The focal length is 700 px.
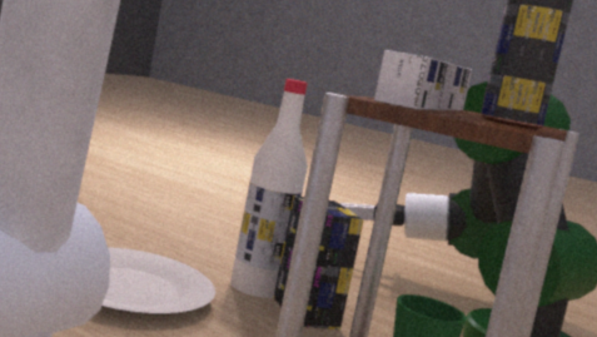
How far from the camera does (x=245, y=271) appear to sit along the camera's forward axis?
984 millimetres

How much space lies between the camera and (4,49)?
419 millimetres

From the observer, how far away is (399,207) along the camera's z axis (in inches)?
46.55

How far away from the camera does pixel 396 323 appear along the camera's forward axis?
0.74 m

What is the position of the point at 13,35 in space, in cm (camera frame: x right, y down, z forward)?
(-17.8, -8.2, 41.5)

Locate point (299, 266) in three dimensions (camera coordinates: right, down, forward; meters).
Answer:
(0.000, 0.084, 0.622)

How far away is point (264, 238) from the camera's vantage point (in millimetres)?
972

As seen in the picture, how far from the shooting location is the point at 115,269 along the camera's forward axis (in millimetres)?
947

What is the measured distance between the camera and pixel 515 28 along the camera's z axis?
63.5cm

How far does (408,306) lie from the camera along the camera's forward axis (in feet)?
2.53
